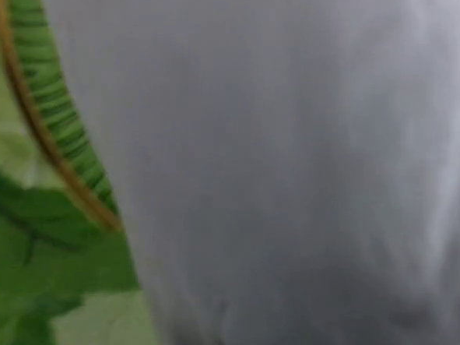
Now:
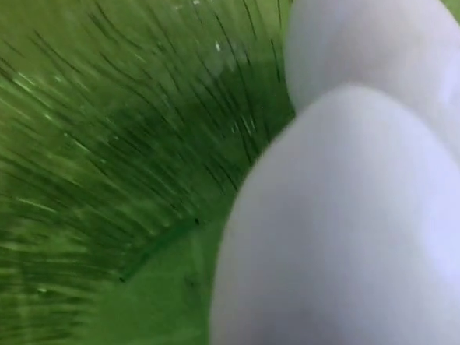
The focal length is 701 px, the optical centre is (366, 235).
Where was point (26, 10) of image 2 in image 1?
out of view
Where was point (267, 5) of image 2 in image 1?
out of view
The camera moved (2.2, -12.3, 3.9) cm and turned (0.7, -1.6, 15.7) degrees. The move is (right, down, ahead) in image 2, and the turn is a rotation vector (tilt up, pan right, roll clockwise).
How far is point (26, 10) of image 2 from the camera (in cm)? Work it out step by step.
Same point in image 1: out of view, so can't triangulate
Depth by eye ≈ 16.5 cm
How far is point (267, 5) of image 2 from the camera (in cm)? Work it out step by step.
Same point in image 1: out of view, so can't triangulate
Depth by eye ≈ 19.0 cm
